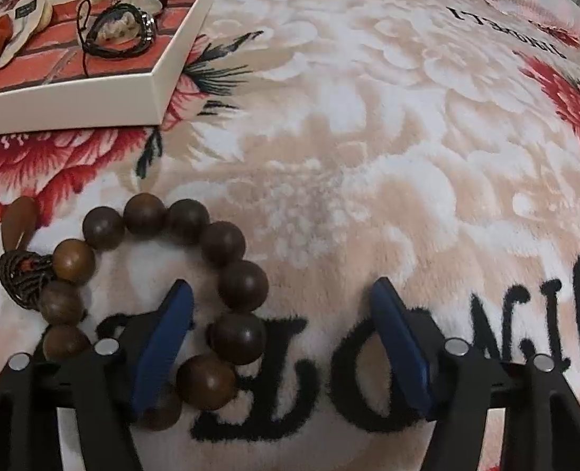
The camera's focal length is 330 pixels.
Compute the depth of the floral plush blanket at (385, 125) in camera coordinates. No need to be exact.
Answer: around 0.18 m
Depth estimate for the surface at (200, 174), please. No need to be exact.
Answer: around 0.16 m
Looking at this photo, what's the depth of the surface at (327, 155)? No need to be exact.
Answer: around 0.16 m
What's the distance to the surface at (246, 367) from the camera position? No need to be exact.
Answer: around 0.11 m
